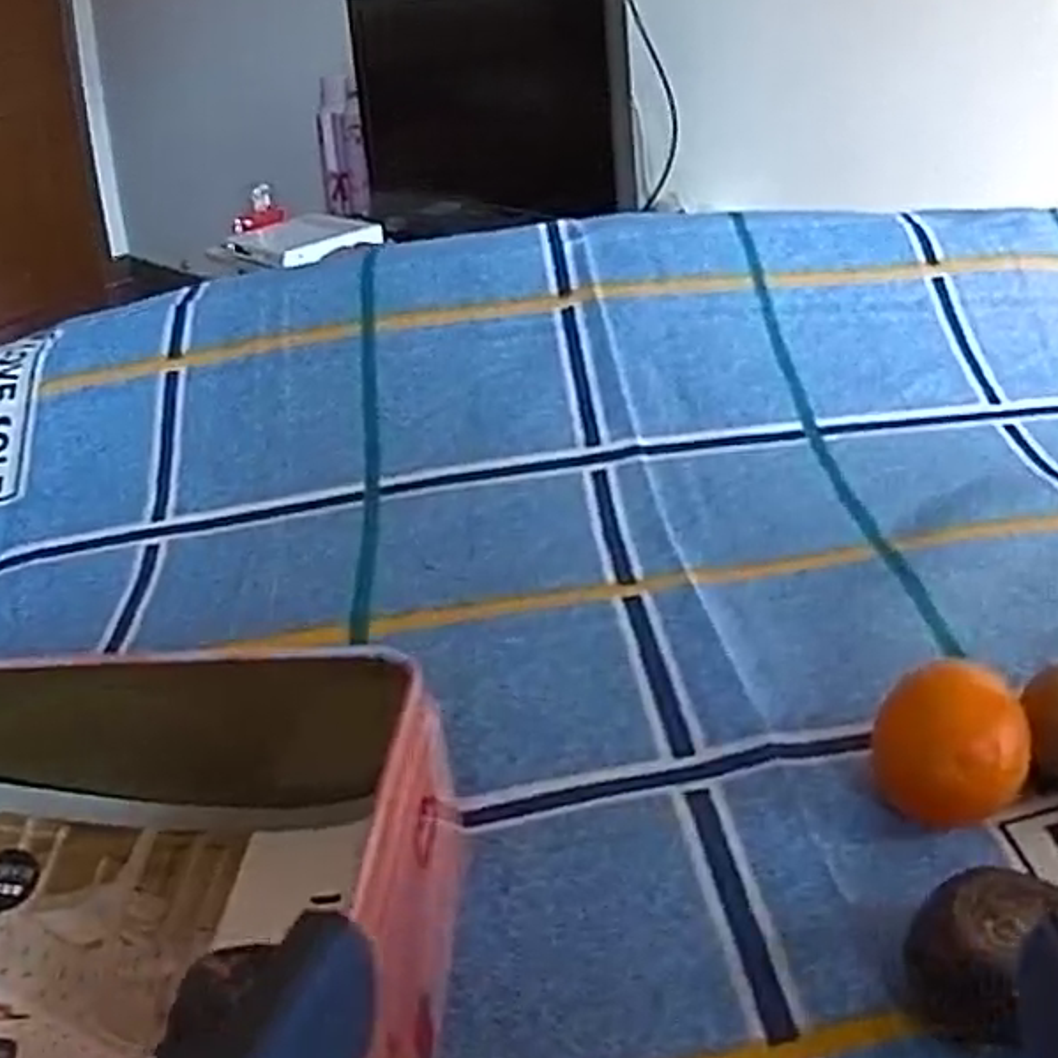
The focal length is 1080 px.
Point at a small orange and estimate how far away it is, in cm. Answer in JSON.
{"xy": [952, 742], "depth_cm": 21.4}
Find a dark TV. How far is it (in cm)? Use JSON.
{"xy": [491, 87], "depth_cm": 163.0}
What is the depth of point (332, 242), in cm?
196.9
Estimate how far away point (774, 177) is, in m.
1.53
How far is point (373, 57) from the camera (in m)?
1.82
